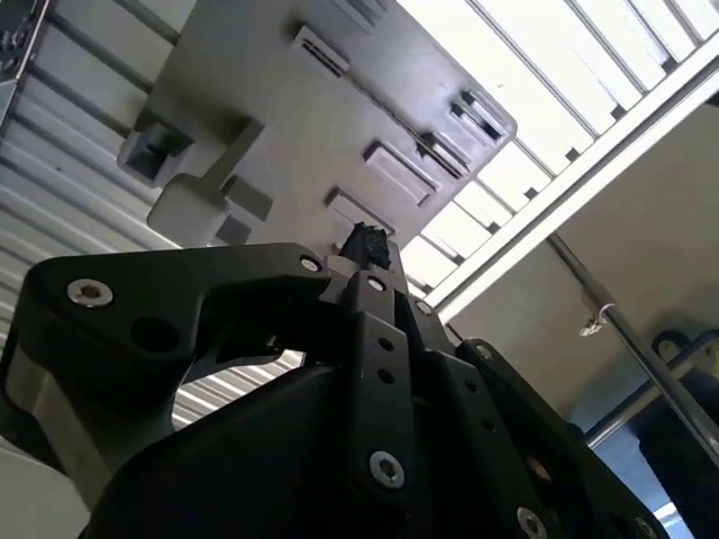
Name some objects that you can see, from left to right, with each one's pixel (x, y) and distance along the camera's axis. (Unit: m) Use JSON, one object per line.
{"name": "thin metal rod", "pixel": [439, 245], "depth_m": 0.377}
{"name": "thin metal rod", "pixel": [511, 44], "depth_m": 0.293}
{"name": "thin metal rod", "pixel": [631, 78], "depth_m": 0.304}
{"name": "thin metal rod", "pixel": [633, 405], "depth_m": 1.378}
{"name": "metal pole", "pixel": [702, 421], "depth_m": 0.391}

